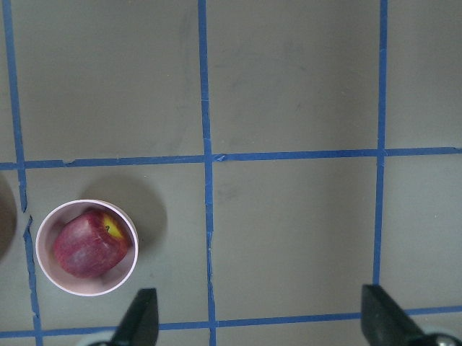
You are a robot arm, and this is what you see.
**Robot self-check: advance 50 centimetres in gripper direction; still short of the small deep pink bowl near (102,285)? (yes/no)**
No

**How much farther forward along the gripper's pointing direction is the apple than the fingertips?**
21.3 centimetres

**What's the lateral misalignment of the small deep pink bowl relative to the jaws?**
17.6 centimetres to the left

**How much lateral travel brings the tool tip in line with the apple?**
17.3 centimetres to the left

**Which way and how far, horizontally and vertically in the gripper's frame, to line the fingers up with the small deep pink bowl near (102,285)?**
17.6 centimetres to the left and 10.6 centimetres down

